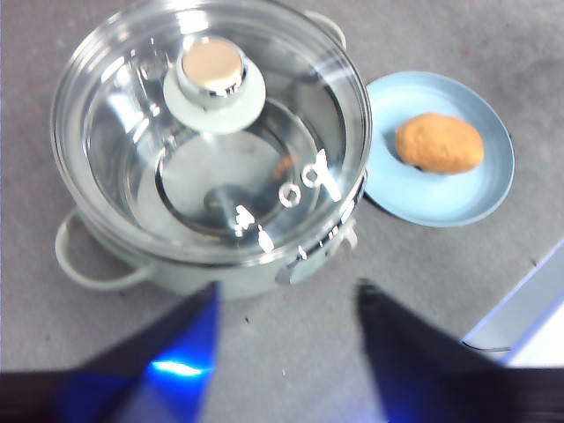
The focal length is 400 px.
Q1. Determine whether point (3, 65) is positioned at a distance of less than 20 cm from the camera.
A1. no

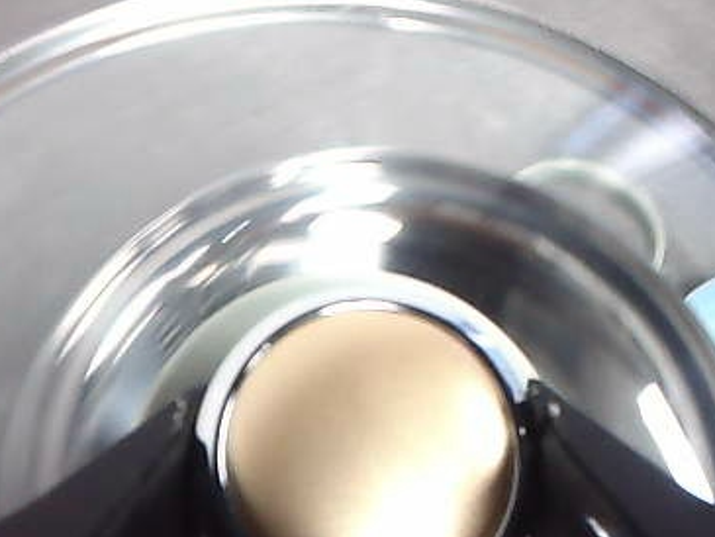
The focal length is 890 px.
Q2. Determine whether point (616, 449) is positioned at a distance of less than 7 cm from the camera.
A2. no

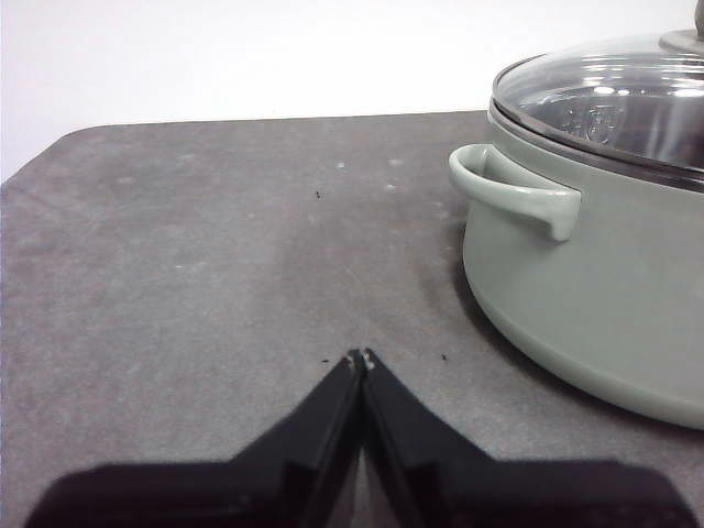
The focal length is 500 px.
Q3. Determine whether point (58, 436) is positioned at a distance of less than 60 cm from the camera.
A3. yes

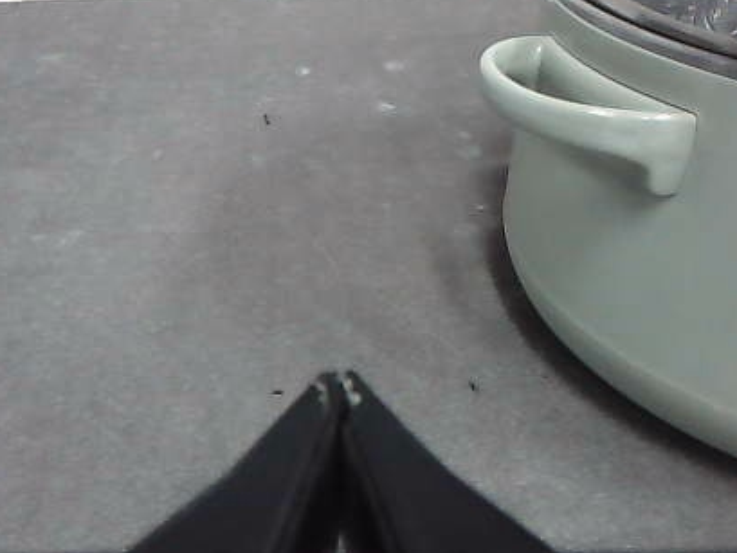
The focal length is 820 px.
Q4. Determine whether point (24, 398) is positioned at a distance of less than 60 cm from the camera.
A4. yes

